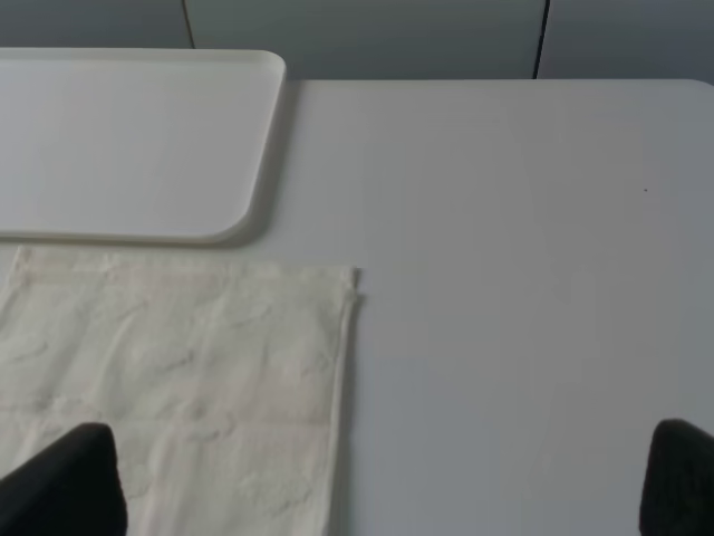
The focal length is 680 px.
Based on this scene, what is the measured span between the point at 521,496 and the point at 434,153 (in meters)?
0.284

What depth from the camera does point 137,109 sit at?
23.78 inches

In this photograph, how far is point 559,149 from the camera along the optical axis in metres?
0.557

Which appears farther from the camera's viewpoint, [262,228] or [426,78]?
[426,78]

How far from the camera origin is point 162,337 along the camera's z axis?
44.4 cm

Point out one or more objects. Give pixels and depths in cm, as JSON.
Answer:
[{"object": "cream towel", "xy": [180, 391], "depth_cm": 41.7}, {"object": "tray", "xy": [135, 146], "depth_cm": 57.2}]

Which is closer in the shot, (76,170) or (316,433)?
(316,433)

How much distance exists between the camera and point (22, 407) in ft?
1.355

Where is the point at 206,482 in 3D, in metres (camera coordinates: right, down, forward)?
(-0.084, 0.118, 0.379)

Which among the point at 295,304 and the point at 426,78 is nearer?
the point at 295,304

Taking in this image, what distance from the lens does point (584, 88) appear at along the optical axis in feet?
1.984

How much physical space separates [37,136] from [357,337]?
342 mm

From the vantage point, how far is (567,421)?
0.407 metres

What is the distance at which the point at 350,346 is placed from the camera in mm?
440

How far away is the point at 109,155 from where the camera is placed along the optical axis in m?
0.565

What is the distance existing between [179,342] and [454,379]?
178 millimetres

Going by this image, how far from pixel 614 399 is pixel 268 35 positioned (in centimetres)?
49.6

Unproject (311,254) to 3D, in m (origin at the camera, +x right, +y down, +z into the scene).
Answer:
(-0.034, -0.012, 0.489)
